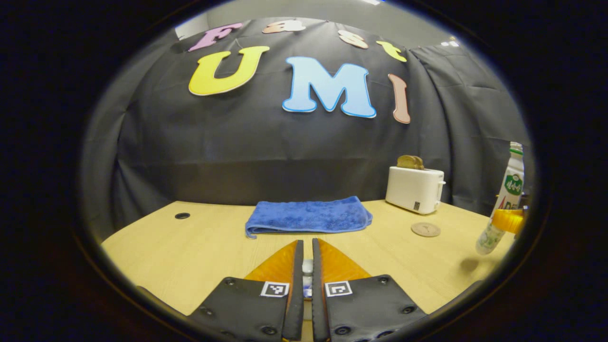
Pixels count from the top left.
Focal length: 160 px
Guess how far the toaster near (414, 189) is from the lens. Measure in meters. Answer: 0.419 m
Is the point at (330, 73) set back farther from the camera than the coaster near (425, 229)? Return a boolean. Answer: true
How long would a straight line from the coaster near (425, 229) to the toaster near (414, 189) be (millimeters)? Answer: 176 mm
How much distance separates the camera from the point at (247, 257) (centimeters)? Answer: 23.7 cm
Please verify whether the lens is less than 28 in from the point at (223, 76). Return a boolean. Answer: true
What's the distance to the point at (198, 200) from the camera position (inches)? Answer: 19.8 in
